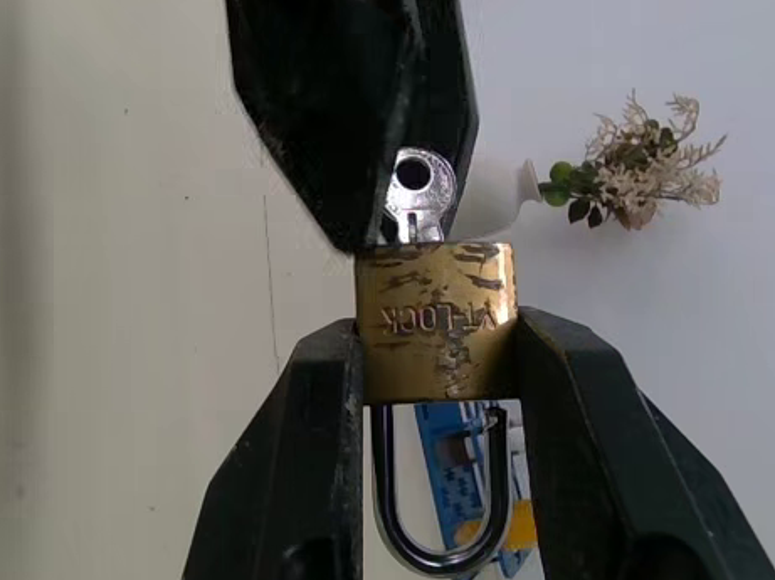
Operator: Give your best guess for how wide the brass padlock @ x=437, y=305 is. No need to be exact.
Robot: 2 centimeters
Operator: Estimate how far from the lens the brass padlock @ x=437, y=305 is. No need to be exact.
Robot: 9 centimeters
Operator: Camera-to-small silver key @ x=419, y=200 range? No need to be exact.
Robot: 10 centimeters
